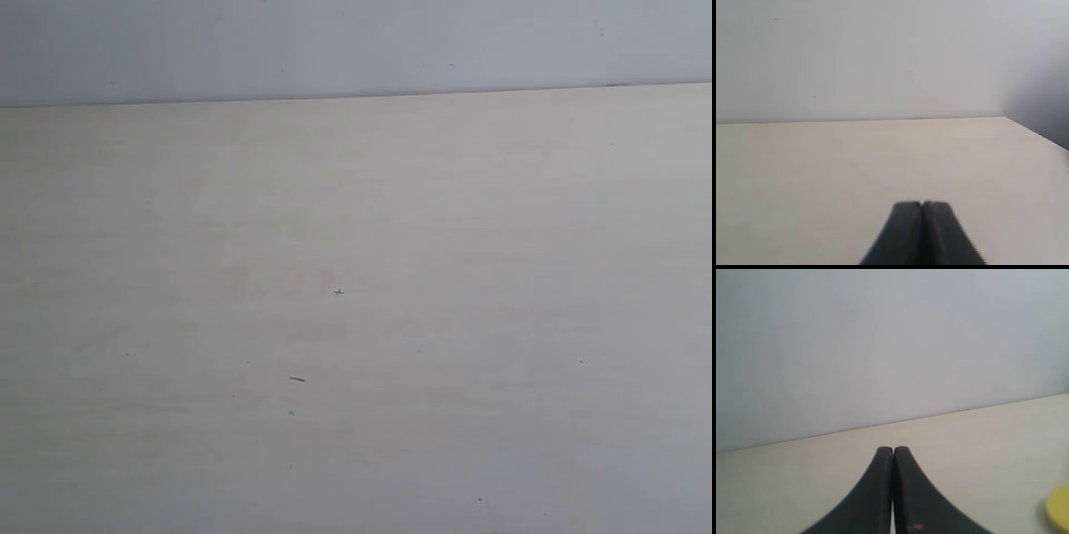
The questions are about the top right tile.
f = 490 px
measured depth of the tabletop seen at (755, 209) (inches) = 21.8
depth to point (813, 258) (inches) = 19.6
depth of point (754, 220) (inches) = 21.0
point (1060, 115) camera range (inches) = 50.4
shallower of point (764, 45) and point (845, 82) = point (764, 45)
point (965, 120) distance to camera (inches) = 41.0
